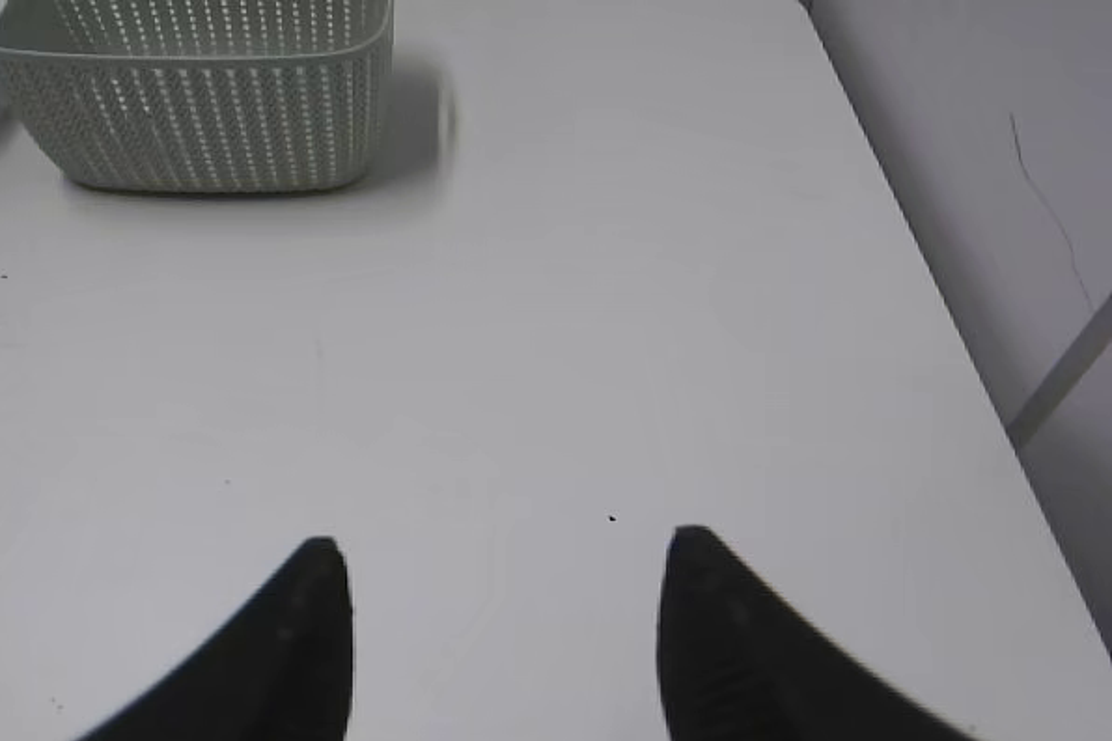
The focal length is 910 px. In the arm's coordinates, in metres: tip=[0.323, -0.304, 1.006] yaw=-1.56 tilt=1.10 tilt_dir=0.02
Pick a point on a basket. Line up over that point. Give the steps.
Basket: pixel (200, 96)
Going straight down, the gripper lands: below the picture
Error right in the picture ≈ -0.143 m
Error up in the picture ≈ 0.342 m
Picture right, in the arm's axes = (cos(yaw), sin(yaw)) = (cos(-1.56), sin(-1.56)) = (0.011, -1.000)
Picture up, in the arm's axes = (-sin(yaw), cos(yaw)) = (1.000, 0.011)
Move = error right × picture right + error up × picture up = -0.143 × (0.011, -1.000) + 0.342 × (1.000, 0.011) = (0.340, 0.147) m
New position = tip + move = (0.323, -0.304) + (0.340, 0.147) = (0.663, -0.157) m
Length of the move = √(0.340² + 0.147²) = 0.370 m
Lined up before the move (within 0.02 m)? 0.370 ≥ 0.02, so no
